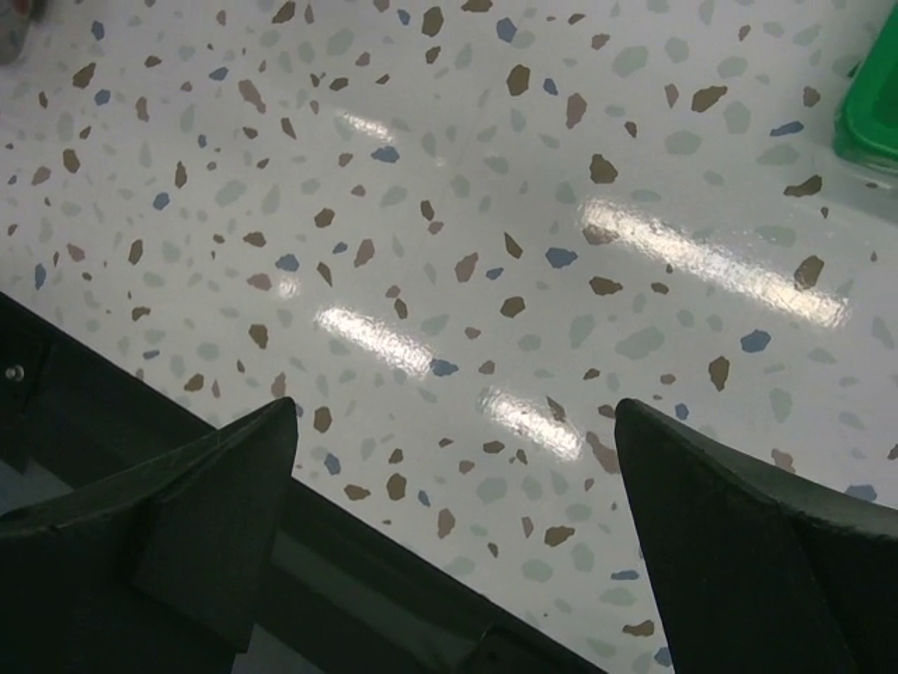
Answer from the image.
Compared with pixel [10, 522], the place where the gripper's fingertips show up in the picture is higher.
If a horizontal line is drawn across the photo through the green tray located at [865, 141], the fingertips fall below it.
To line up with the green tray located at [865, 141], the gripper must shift right.
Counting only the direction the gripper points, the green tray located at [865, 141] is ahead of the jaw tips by 14 centimetres.
